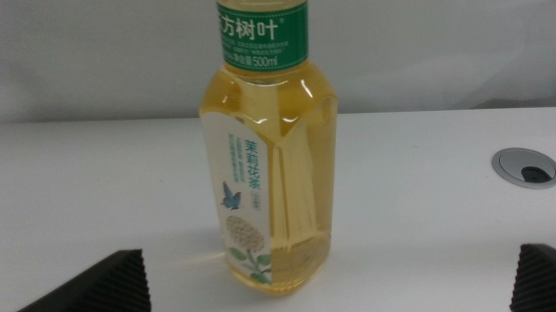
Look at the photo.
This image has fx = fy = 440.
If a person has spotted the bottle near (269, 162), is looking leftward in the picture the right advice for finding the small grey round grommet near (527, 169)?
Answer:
No
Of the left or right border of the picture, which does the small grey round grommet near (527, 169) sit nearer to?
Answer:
Right
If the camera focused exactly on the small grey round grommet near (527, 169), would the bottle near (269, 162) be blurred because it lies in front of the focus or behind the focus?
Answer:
In front of the focus
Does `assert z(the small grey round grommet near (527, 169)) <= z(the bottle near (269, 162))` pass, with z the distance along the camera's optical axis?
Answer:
No
